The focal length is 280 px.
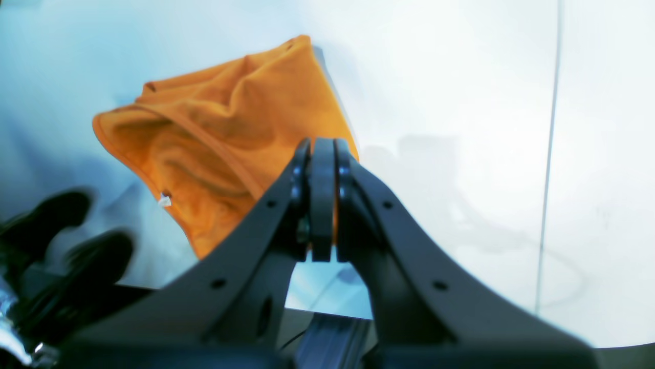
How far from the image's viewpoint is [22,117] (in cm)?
37.1

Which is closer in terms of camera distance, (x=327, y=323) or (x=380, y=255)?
(x=380, y=255)

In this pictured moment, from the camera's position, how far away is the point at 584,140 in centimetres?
17.7

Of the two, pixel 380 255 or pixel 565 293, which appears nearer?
pixel 380 255

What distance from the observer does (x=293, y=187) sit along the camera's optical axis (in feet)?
0.296

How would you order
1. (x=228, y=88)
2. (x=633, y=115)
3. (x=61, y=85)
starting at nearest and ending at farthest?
(x=633, y=115) < (x=228, y=88) < (x=61, y=85)

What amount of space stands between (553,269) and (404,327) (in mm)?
216

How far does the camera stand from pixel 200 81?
244 mm

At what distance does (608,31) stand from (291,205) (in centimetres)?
20.6

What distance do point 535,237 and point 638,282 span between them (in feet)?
0.245

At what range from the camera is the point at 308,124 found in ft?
0.714

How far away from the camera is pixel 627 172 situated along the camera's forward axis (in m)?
0.175

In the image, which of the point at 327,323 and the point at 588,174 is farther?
the point at 327,323

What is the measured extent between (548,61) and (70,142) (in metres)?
0.500

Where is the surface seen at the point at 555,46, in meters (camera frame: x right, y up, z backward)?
(0.136, 0.082, -0.165)

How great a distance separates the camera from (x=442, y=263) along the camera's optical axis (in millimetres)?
65

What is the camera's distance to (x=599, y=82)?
0.164 meters

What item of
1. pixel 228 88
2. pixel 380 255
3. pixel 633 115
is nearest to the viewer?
pixel 380 255

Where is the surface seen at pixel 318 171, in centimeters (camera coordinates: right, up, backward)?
(-0.3, 0.4, -9.4)

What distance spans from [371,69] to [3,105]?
51.0 centimetres

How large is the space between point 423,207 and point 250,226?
182 millimetres

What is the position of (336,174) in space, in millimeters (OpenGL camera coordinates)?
(3, 4, -96)

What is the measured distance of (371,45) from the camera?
0.652ft
